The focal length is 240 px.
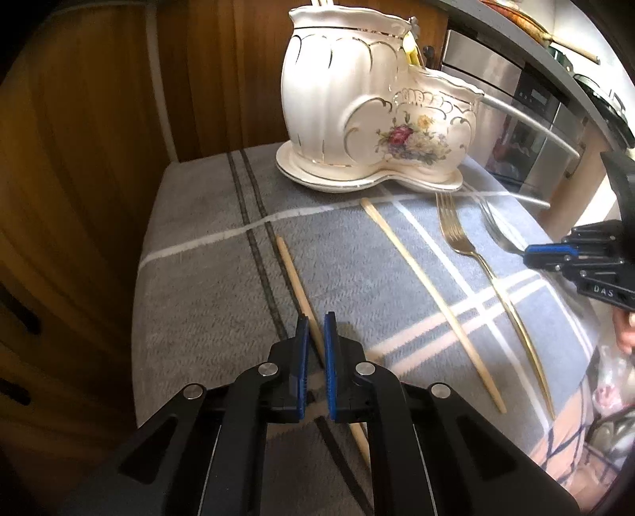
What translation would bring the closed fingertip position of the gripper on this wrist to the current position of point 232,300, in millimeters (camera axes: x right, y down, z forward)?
(-50, -13, 5)

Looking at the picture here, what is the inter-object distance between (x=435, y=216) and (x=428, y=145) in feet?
0.22

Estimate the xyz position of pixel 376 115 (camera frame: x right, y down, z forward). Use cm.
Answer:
(3.8, -9.4, 13.4)

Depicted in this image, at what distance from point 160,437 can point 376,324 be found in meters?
0.12

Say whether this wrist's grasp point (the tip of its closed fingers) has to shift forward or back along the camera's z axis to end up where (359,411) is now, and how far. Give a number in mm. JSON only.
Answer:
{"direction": "back", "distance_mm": 64}

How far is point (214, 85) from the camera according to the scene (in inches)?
11.35

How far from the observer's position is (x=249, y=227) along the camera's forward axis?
17.2 centimetres

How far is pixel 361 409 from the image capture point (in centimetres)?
6.7

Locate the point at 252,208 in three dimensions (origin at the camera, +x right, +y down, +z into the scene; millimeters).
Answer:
(-51, -42, 185)

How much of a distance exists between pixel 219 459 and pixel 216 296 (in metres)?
0.10

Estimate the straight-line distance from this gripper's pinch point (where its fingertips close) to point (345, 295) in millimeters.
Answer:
26

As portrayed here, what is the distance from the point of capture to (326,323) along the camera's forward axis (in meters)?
0.11

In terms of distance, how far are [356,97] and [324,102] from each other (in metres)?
0.02

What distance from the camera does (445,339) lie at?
12.9 centimetres

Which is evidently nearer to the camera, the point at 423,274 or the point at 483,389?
the point at 483,389

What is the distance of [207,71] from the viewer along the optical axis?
26.6 cm

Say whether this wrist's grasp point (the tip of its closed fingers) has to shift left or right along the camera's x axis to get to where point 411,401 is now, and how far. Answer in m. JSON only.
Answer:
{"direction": "right", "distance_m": 0.032}

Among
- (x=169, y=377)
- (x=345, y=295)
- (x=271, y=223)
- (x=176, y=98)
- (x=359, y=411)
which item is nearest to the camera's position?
(x=359, y=411)

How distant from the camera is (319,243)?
6.59 inches

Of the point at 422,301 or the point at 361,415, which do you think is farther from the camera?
the point at 422,301

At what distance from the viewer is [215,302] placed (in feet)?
0.44

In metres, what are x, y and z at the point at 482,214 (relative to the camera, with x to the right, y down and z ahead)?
(0.174, -0.051, 0.213)

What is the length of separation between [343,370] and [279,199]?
149 mm

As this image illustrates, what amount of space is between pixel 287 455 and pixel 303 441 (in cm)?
1.0

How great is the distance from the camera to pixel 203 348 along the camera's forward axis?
0.12 meters

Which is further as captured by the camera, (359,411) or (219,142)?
(219,142)

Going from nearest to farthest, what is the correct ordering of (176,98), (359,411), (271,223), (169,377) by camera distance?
(359,411)
(169,377)
(271,223)
(176,98)
